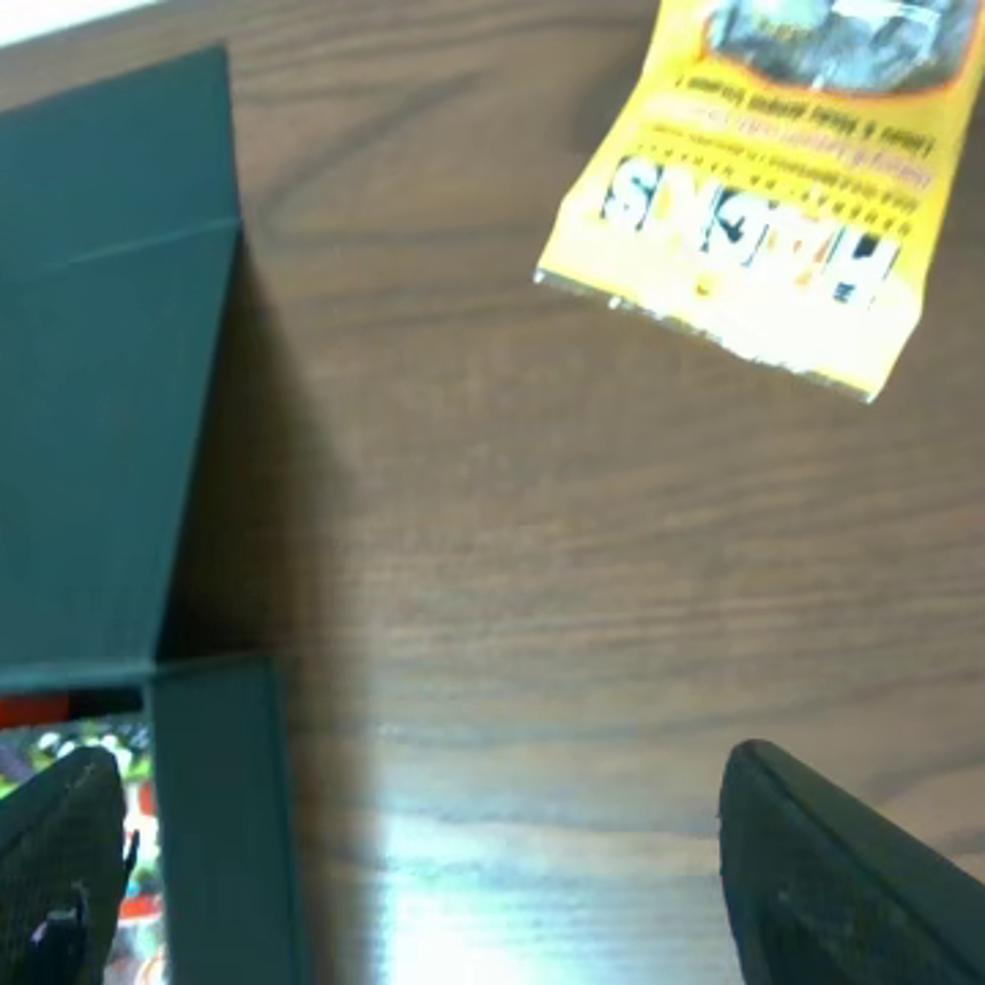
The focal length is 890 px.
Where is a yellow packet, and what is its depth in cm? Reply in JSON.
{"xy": [756, 203], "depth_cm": 27.1}
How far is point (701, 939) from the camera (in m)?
0.278
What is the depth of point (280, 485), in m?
0.333
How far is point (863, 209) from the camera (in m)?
0.261
